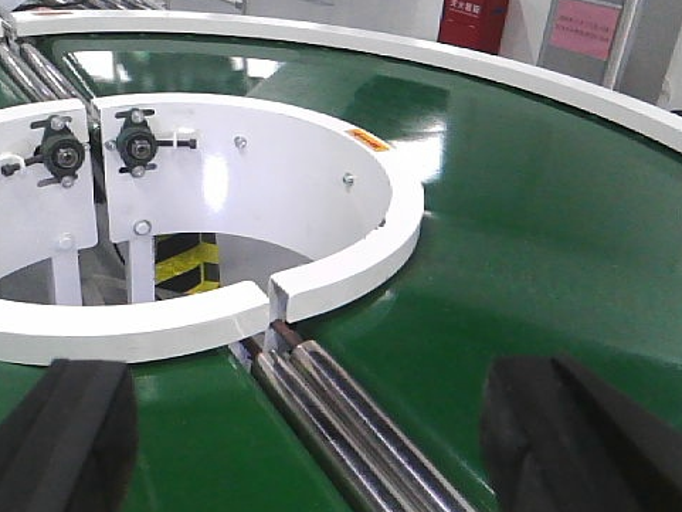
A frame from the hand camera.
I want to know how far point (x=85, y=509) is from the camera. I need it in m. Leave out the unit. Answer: 0.093
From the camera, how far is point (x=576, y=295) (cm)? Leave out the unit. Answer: 74.9
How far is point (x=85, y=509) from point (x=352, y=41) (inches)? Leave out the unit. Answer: 58.1
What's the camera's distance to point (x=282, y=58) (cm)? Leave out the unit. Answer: 140.1
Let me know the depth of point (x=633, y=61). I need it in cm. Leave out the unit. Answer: 291.1
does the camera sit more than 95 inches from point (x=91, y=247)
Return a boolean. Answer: false
